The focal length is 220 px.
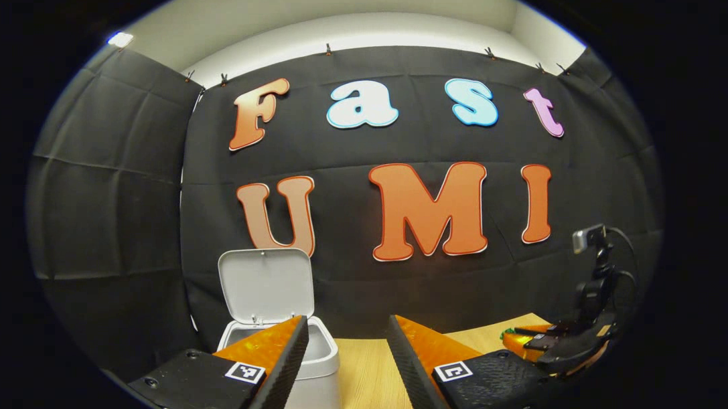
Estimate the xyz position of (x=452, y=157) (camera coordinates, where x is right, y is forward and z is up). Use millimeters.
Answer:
(297, 661, 179)

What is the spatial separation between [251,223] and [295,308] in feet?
1.417

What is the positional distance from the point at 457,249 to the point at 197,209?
1.020m

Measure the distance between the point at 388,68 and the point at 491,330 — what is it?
4.198ft

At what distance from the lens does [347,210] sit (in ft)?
2.226

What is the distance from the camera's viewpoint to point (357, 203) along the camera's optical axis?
0.677m

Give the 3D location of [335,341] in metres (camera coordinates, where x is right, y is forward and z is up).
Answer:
(-0.101, 0.703, -0.629)

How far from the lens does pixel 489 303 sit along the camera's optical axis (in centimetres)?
63.4

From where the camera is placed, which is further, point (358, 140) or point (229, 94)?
point (229, 94)

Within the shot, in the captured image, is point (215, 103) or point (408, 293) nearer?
point (408, 293)

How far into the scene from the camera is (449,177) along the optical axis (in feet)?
2.108

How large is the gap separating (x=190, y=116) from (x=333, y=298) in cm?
122.2

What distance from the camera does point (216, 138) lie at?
0.784m

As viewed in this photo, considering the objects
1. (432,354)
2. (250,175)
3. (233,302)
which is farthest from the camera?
(250,175)

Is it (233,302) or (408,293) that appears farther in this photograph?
(408,293)

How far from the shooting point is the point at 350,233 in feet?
2.216

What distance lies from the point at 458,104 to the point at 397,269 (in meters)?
0.708

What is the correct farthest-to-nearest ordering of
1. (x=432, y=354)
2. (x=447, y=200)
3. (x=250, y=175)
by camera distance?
(x=250, y=175) → (x=447, y=200) → (x=432, y=354)

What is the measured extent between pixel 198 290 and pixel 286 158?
2.460ft

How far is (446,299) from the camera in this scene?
652 mm

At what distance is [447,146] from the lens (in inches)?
26.22

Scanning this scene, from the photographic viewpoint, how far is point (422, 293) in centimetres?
65.6

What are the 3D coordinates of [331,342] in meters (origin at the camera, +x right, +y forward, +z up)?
(-0.056, 0.331, -0.302)
